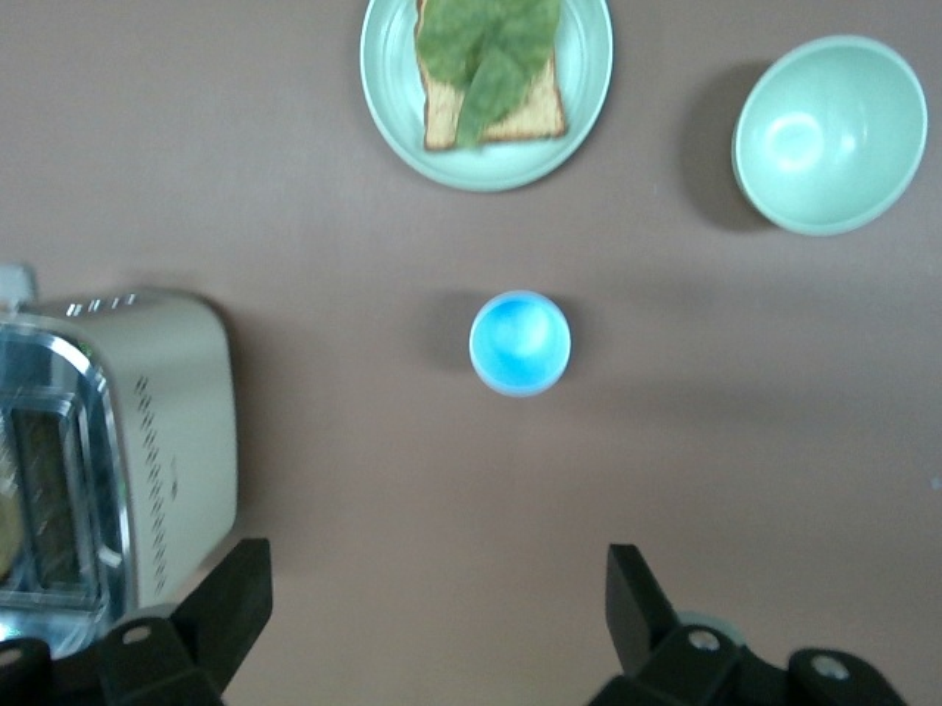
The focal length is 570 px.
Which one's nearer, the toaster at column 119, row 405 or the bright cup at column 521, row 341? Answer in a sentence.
The toaster is closest.
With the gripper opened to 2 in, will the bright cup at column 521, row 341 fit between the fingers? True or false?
False.
